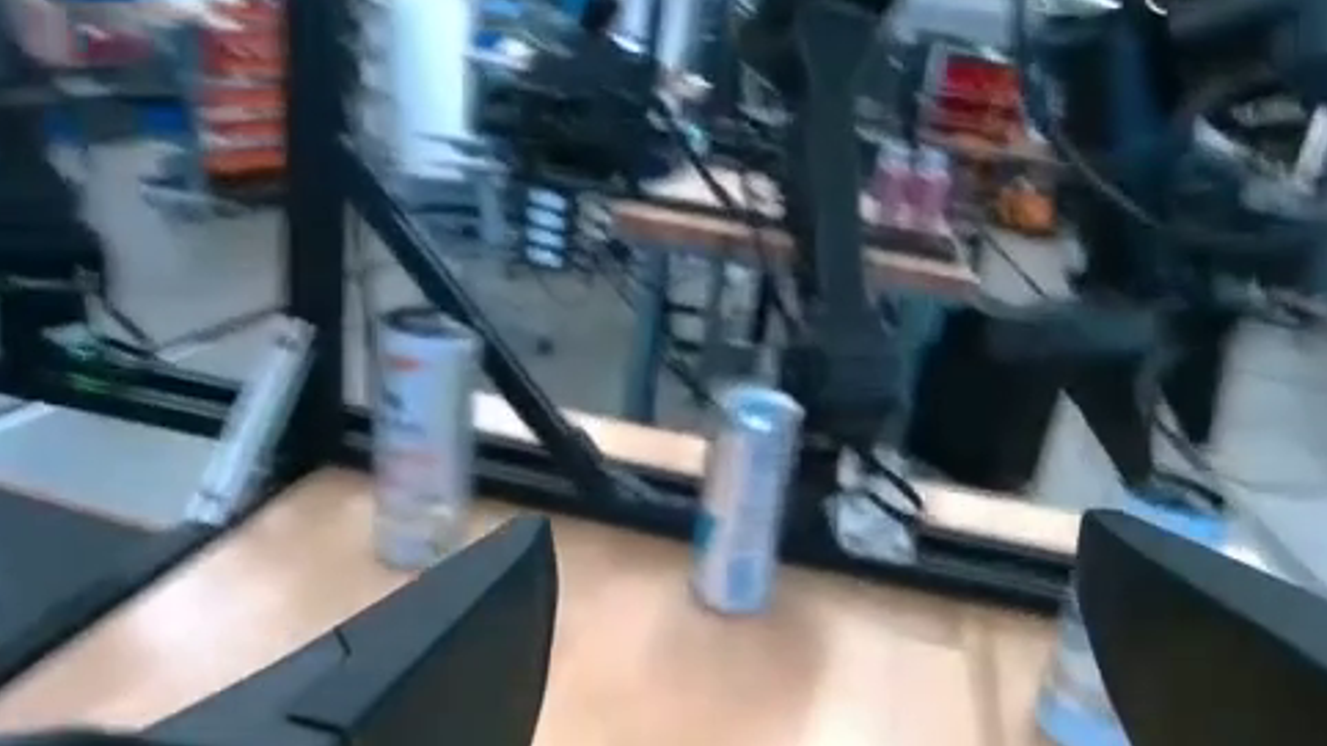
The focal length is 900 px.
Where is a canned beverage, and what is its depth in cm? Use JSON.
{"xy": [755, 444], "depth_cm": 52.0}
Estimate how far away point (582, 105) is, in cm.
261.5
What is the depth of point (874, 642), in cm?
55.3
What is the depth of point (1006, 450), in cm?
265.4
